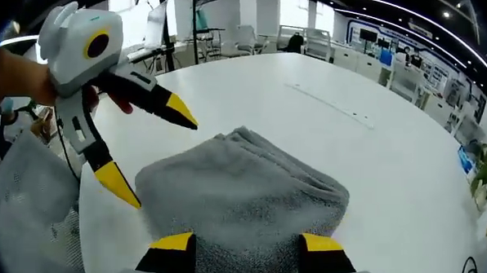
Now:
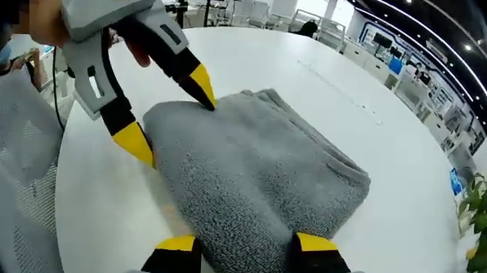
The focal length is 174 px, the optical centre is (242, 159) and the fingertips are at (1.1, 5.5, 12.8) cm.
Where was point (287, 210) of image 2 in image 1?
[262, 240]
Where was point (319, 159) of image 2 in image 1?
[292, 187]
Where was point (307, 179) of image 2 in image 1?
[281, 208]
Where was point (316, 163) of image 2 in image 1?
[290, 192]
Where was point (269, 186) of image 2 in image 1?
[243, 222]
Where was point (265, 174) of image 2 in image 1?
[238, 212]
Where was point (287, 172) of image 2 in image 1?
[259, 207]
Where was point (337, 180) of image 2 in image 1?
[313, 203]
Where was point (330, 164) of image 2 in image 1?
[304, 190]
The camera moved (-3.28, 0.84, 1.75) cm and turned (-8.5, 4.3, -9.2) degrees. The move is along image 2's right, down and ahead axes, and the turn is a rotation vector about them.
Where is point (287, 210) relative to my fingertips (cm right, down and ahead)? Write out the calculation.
In image 1: (262, 240)
Lens distortion: small
Without the rotation = (262, 240) rotated by (8.5, -4.3, 9.2) degrees = (238, 211)
Disparity in x = 238 − 287 = -49 px
Pixels from centre = 238 − 242 = -4 px
Depth = (focal length × move right − pixels from centre × move ahead) ÷ disparity = (174 × (-3.28) − (-4) × 1.75) ÷ (-49) = (-570.72 − (-7)) ÷ (-49) = -563.72 ÷ (-49) = 11.5 cm
Right of the camera ≈ 3.1 cm
Down from the camera ≈ 3.6 cm
From the fingertips = (right, down, depth) − fingertips = (3.1, 3.6, 11.5) − (1.1, 5.5, 12.8) = (2.0, -1.9, -1.3) cm
Between the fingers? no
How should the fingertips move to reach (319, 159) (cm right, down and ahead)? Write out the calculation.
In image 1: (292, 187)
Lens distortion: too large to triangulate
Depth by eye ≈ 15.8 cm
Right of the camera ≈ 7.5 cm
Down from the camera ≈ 0.0 cm
From the fingertips = (right, down, depth) − fingertips = (7.5, 0.0, 15.8) − (1.1, 5.5, 12.8) = (6.4, -5.5, 3.0) cm
Between the fingers? no
